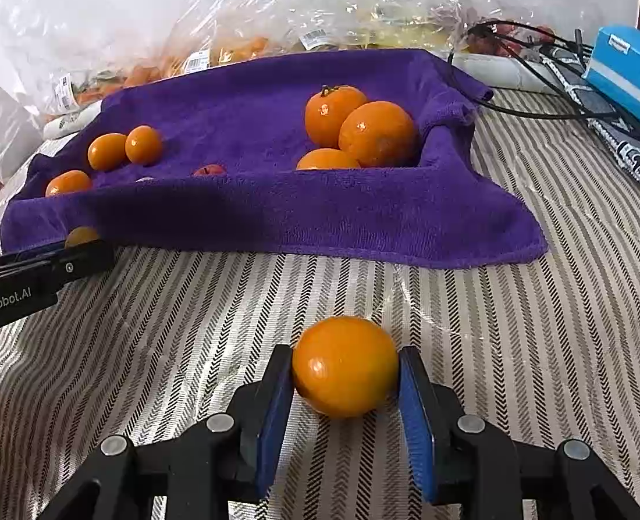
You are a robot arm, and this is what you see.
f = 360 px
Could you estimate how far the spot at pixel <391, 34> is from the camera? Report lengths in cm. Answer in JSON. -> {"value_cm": 29.0}
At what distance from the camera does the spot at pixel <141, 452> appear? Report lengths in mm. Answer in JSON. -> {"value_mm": 68}
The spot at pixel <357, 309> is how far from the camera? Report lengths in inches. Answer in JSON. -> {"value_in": 5.8}
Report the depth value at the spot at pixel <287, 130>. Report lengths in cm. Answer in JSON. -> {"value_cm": 25.6}
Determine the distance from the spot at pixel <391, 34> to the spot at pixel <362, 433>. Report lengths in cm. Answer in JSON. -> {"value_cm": 33.2}
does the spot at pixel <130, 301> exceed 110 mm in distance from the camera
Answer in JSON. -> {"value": true}
